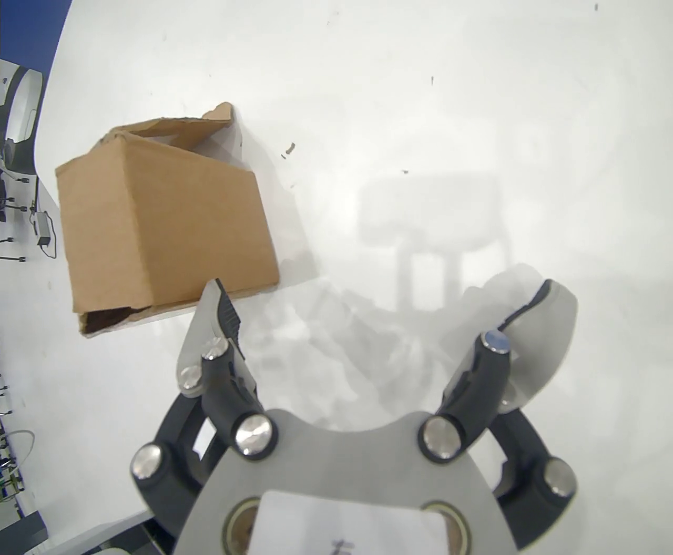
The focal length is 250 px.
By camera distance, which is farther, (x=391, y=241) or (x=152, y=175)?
(x=391, y=241)

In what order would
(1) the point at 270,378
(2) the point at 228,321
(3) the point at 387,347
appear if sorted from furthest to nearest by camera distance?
(1) the point at 270,378 → (3) the point at 387,347 → (2) the point at 228,321

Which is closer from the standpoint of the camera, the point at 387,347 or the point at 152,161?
the point at 152,161

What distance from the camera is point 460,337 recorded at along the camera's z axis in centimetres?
11.9

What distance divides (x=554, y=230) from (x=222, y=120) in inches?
7.68

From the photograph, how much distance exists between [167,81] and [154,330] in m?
0.212

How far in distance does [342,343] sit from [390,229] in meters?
0.069

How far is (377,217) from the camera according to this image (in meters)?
0.131

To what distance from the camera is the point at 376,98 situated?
12.7 centimetres

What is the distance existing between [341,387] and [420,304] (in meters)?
0.069

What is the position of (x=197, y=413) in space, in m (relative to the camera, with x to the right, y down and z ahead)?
(-0.042, 0.042, 0.068)

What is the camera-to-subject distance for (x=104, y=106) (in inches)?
9.08

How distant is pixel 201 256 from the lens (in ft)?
0.328

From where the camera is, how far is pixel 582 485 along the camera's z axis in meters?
0.102

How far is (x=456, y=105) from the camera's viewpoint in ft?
0.371

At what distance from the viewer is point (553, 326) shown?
0.068 metres

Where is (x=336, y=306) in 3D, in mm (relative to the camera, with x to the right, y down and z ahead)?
(-4, 23, 143)
